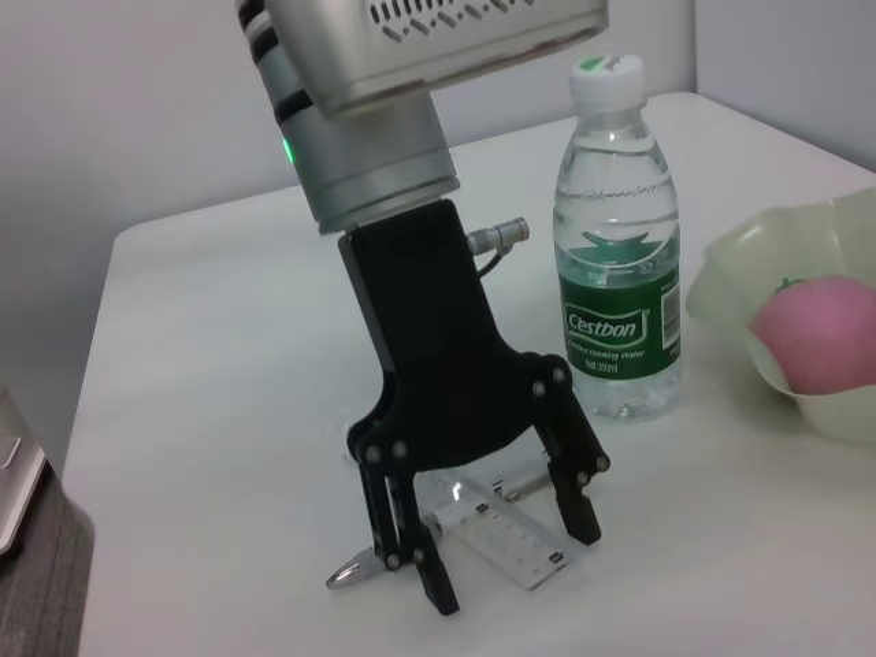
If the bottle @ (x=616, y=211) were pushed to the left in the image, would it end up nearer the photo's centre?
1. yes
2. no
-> 1
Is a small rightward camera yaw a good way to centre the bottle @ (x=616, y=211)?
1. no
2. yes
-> 2
